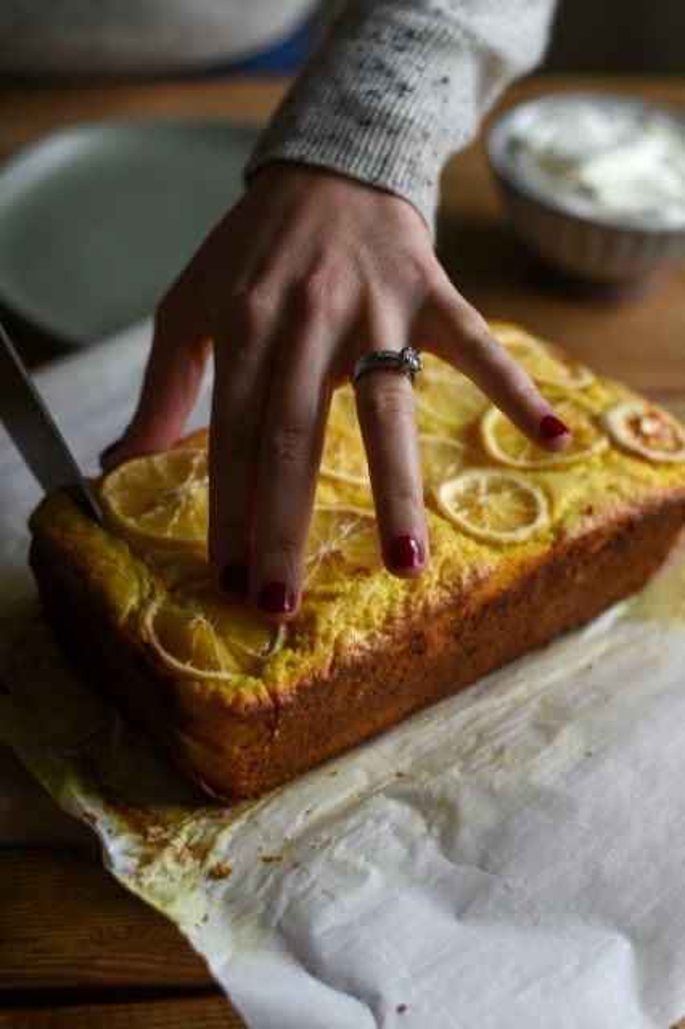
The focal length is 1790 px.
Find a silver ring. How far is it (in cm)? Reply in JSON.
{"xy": [388, 364], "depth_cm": 65.4}
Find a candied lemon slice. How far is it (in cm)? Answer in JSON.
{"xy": [533, 454], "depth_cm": 75.2}
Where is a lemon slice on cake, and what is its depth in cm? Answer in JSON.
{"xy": [209, 634], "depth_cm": 66.4}
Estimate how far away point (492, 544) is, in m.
0.717
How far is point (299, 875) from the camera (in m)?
0.660
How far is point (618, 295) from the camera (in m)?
0.965
